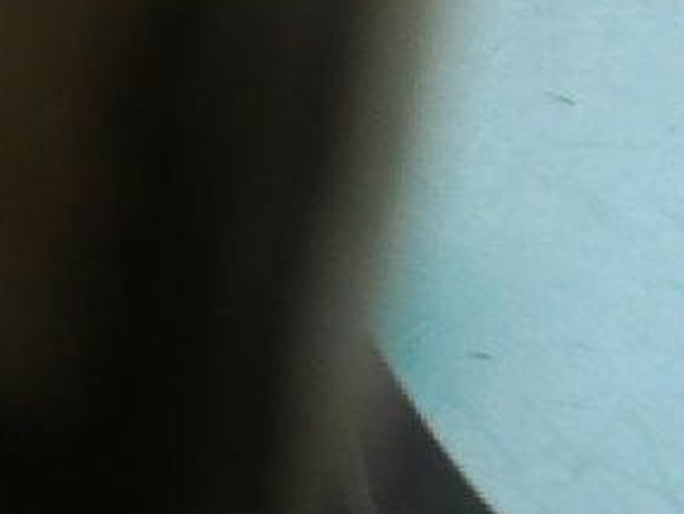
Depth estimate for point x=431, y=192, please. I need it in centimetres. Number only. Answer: 24.6
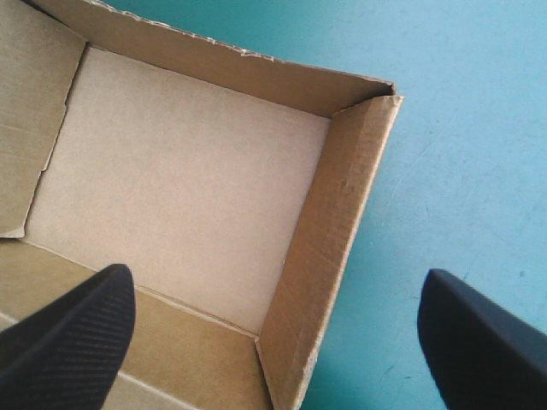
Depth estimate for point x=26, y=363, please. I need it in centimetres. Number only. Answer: 7.2
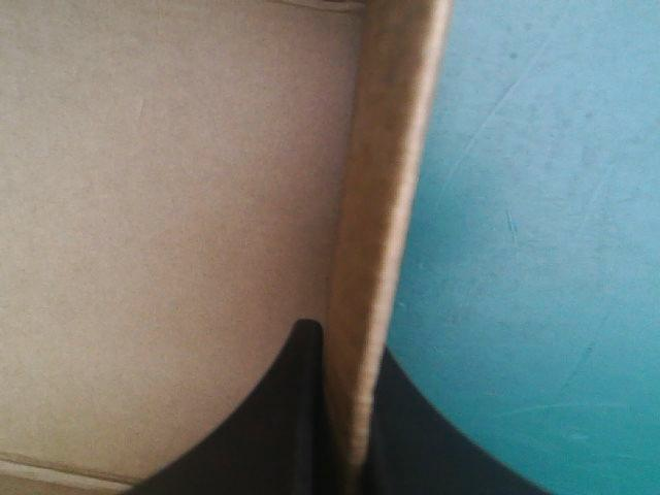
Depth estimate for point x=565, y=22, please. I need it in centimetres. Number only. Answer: 16.0
